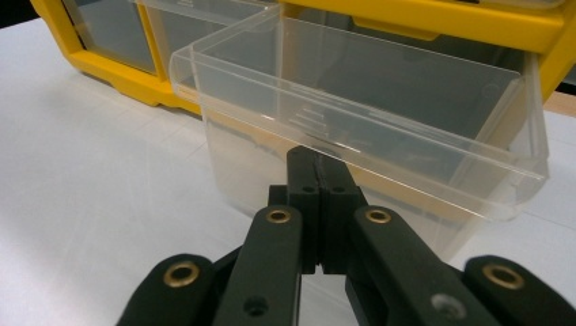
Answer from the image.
**In this picture, how far from the camera is the spot at pixel (413, 250)?
a: 2.9 cm
b: 12.7 cm
c: 1.4 cm
d: 6.1 cm**
d

**In this picture, how far from the camera is the spot at pixel (98, 141)?
a: 47.7 cm
b: 11.8 cm
c: 23.7 cm**
c

**In this picture, how far from the camera is the spot at pixel (549, 227)?
a: 30.8 cm
b: 18.4 cm
c: 85.8 cm
d: 51.4 cm**
b

**In this picture, how far from the camera is the spot at pixel (284, 230)?
a: 12.6 cm
b: 6.8 cm**
b

**In this picture, how far from the camera is the spot at pixel (444, 40)?
a: 7.1 cm
b: 14.2 cm
c: 28.6 cm
d: 3.5 cm**
b

